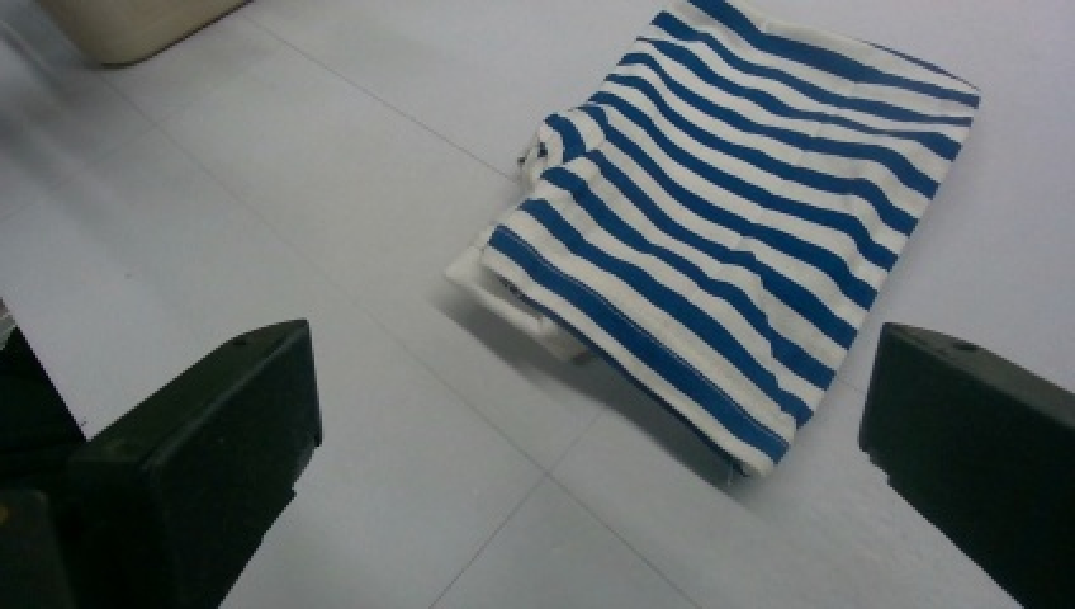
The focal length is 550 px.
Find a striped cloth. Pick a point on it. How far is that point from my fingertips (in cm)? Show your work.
Where the fingertips would meet: pixel (580, 336), depth ≈ 11.2 cm
Striped cloth: pixel (733, 183), depth ≈ 22.9 cm
Ahead = object depth - fingertip depth = 22.9 - 11.2 = 11.7 cm
Right of the fingertips ≈ 7.3 cm
Down from the fingertips ≈ -5.6 cm
Straight-line distance = √(ahead² + right² + down²) = √(11.7² + 7.3² + (-5.6)²) = 14.9 cm
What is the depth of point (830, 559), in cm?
16.6
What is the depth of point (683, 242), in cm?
21.0
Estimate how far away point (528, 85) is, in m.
0.298
